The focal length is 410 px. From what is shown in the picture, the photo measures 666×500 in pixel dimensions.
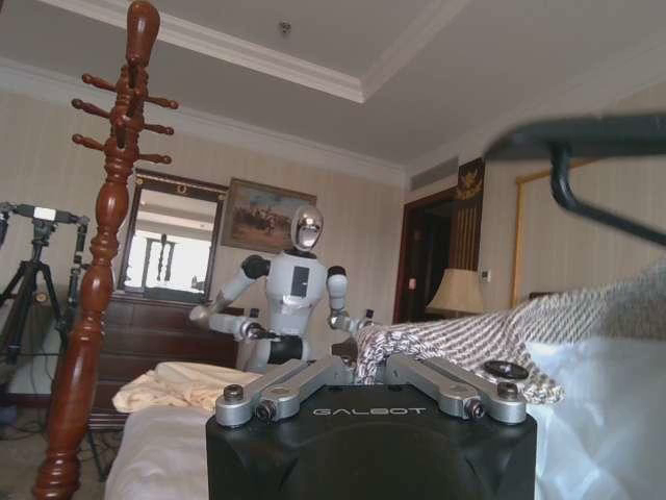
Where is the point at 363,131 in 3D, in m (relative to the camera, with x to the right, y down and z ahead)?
(0.255, -1.095, 3.621)

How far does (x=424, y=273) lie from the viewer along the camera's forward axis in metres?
4.153

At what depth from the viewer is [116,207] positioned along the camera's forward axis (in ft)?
3.748

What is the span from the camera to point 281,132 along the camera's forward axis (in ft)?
12.503

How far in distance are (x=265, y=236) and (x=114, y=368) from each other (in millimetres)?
1592

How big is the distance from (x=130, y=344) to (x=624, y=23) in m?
3.480

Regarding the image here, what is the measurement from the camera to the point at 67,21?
2.496 meters

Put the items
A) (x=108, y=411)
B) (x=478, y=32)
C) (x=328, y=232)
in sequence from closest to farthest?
(x=478, y=32)
(x=108, y=411)
(x=328, y=232)

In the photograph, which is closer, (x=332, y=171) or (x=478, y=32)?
(x=478, y=32)

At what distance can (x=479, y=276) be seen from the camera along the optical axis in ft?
10.110

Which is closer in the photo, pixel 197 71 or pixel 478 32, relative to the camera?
pixel 478 32

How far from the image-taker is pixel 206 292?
11.341ft

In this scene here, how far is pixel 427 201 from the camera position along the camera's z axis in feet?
12.762

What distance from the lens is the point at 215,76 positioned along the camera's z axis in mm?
2948

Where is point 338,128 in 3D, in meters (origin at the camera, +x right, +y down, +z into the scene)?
(0.034, -1.117, 3.601)

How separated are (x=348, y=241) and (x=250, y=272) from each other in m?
2.210

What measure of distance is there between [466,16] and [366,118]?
4.299ft
